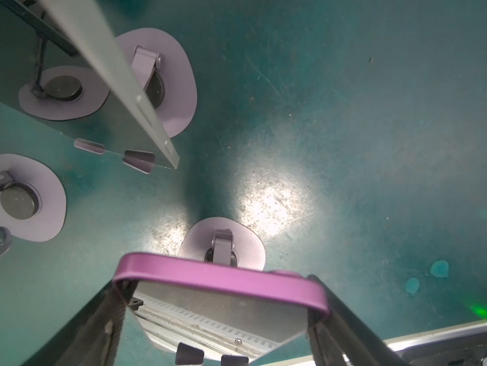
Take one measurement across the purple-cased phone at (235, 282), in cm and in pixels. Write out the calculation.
Actual size ≈ 6.4 cm
Edge pixels: (118, 265), (325, 296)
Size in the image = √((325 - 118)² + (296 - 265)²) = 209 px
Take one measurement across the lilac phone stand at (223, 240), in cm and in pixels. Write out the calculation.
Actual size ≈ 7.6 cm
Edge pixels: (186, 235), (264, 247)
Size in the image = √((264 - 186)² + (247 - 235)²) = 79 px
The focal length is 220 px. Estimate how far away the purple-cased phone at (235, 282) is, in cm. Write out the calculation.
Distance = focal length · actual size / size in the image = 220 · 6.4 / 209 = 6.7 cm
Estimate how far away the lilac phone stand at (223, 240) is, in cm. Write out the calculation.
Distance = focal length · actual size / size in the image = 220 · 7.6 / 79 = 21.2 cm
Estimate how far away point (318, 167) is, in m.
0.190
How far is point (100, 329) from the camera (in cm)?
7.4
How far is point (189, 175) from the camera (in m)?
0.198
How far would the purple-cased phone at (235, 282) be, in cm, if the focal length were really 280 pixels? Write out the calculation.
Distance = focal length · actual size / size in the image = 280 · 6.4 / 209 = 8.6 cm
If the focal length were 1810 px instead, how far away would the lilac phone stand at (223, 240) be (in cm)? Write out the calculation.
Distance = focal length · actual size / size in the image = 1810 · 7.6 / 79 = 174.1 cm
